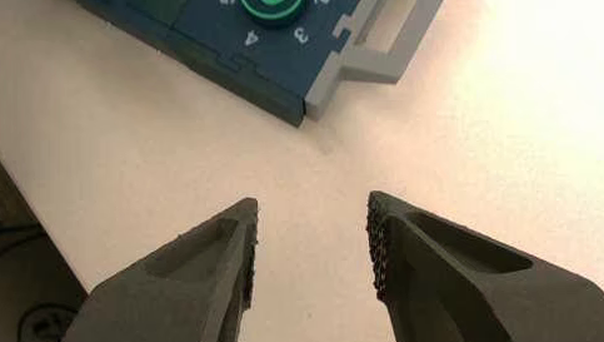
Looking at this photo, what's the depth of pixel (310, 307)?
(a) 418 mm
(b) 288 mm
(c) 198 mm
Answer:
a
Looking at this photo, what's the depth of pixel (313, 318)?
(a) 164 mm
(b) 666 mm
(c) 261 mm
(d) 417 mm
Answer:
d
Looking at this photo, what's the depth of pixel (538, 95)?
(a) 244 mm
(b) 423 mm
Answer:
b
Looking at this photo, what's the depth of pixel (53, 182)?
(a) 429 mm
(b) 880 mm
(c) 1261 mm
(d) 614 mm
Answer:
a
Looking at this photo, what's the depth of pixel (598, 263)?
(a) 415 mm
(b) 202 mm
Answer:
a
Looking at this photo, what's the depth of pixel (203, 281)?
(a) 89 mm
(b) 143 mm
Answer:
a
